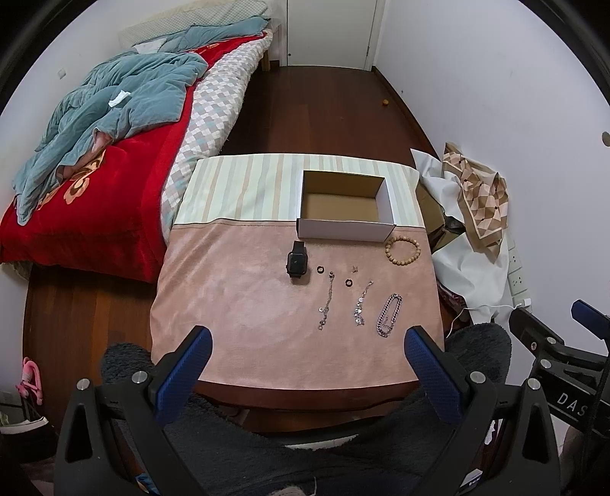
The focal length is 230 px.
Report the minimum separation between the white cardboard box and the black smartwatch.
~19 mm
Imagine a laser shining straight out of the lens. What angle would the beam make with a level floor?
~64 degrees
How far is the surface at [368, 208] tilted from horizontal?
~1 degree
